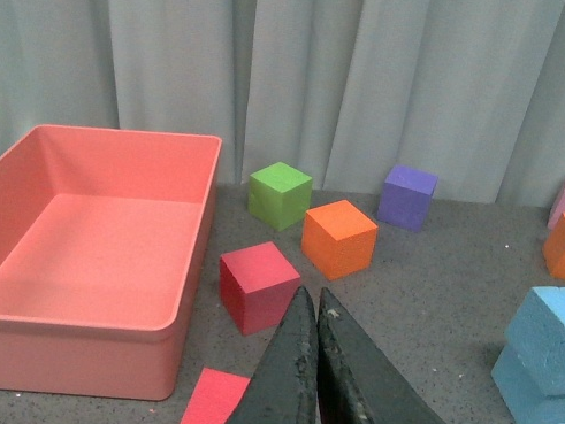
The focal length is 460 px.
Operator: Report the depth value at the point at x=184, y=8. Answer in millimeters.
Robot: approx. 577 mm
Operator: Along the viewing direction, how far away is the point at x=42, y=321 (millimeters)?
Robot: approx. 315 mm
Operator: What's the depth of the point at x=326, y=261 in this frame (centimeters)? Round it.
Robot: approx. 53 cm
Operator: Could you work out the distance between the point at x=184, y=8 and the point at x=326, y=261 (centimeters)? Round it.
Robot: approx. 36 cm
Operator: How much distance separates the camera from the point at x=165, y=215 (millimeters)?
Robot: approx. 617 mm
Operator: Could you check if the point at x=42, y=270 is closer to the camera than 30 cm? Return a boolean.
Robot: false
